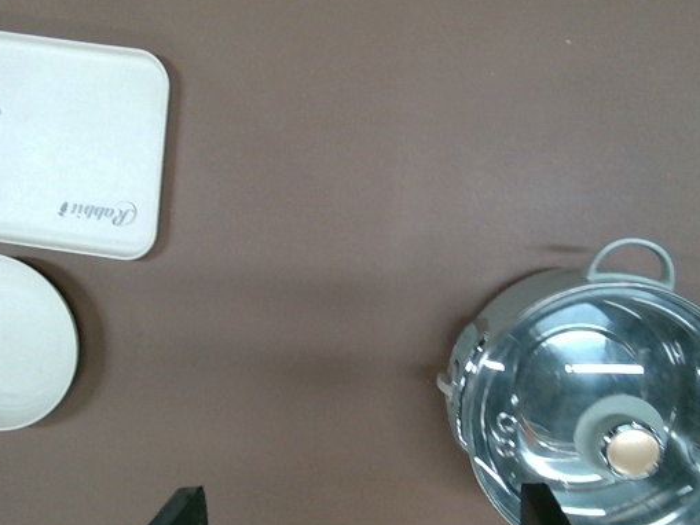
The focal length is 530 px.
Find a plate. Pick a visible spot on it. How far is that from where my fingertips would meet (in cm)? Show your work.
Where the fingertips would meet: at (364, 494), depth ≈ 16.4 cm
Plate: at (8, 360), depth ≈ 60.4 cm
Ahead = object depth - fingertip depth = 60.4 - 16.4 = 44.0 cm
Right of the fingertips ≈ -43.7 cm
Down from the fingertips ≈ 1.0 cm
Total distance = √(ahead² + right² + down²) = √(44.0² + (-43.7)² + 1.0²) = 62.0 cm
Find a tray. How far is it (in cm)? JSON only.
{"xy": [54, 140], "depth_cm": 57.2}
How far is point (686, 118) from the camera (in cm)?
53.3
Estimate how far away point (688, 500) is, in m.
0.462
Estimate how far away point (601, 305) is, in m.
0.495
